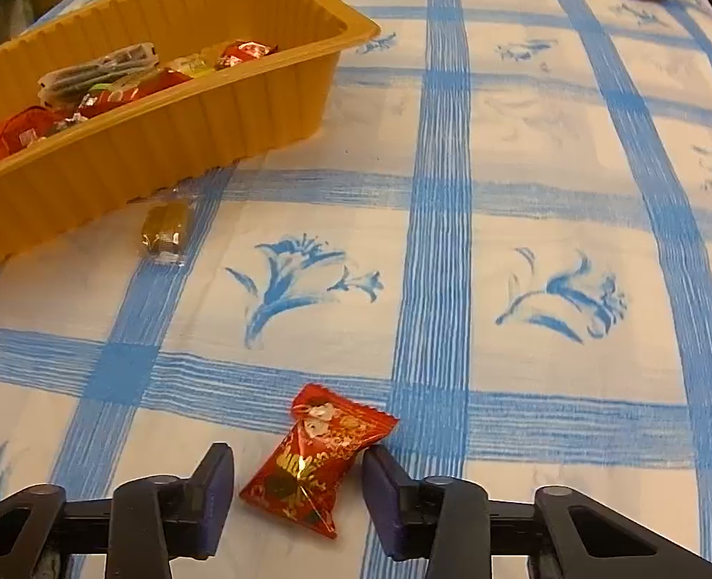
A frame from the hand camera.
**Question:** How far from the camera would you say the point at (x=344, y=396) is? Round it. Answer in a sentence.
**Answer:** In this image, the depth of the point at (x=344, y=396) is roughly 19 centimetres.

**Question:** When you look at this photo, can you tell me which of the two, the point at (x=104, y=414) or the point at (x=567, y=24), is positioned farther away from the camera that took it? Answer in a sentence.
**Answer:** Seen from the camera, of the point at (x=104, y=414) and the point at (x=567, y=24) the further one is the point at (x=567, y=24).

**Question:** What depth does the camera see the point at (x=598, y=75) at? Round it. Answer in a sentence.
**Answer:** The distance from the camera to the point at (x=598, y=75) is 32 centimetres.

